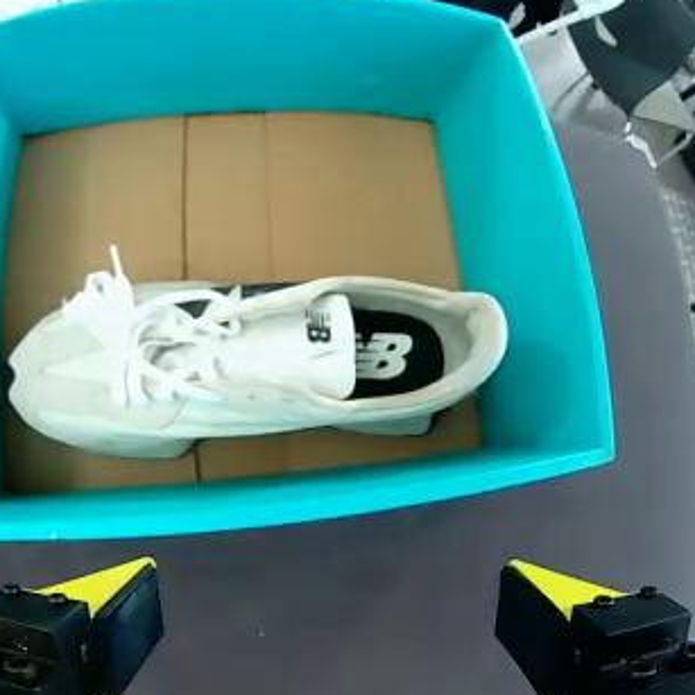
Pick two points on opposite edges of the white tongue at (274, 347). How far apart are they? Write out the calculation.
Real size: about 7.1 cm
Edges: (209, 347), (354, 347)
Apparent size = 354 - 209 = 145 px
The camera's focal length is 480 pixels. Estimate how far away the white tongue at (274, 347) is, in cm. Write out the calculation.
Distance = focal length * real size / apparent size = 480 * 7.1 / 145 = 23.5 cm
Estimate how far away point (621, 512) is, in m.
0.38
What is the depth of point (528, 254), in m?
0.28
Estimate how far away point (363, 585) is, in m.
0.33
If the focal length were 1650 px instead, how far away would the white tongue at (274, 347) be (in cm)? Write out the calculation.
Distance = focal length * real size / apparent size = 1650 * 7.1 / 145 = 80.8 cm
